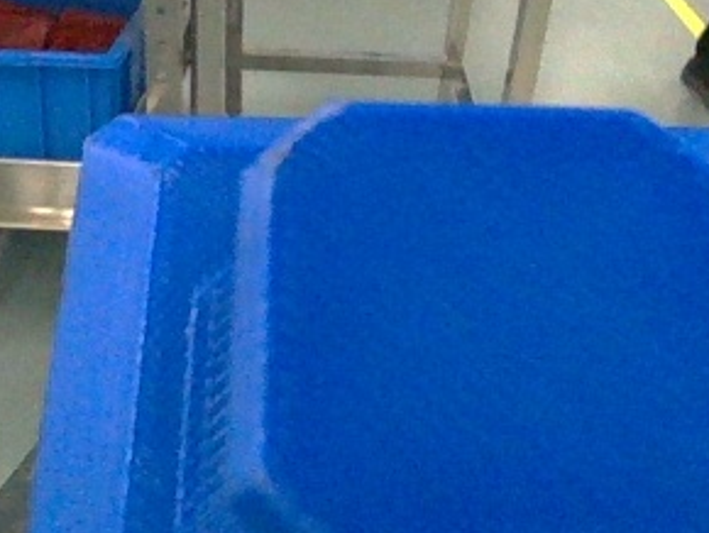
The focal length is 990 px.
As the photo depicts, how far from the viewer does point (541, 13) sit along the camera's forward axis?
1.414 meters

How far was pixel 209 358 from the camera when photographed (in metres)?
0.067

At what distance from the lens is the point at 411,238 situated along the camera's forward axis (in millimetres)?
63

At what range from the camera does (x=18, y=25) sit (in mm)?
1574

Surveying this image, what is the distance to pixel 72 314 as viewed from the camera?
68 millimetres

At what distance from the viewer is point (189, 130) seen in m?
0.072

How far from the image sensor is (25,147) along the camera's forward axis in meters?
1.326

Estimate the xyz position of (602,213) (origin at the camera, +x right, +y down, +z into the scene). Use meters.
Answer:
(0.016, -0.004, 0.066)

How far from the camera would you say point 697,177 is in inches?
2.64

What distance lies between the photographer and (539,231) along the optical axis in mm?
65
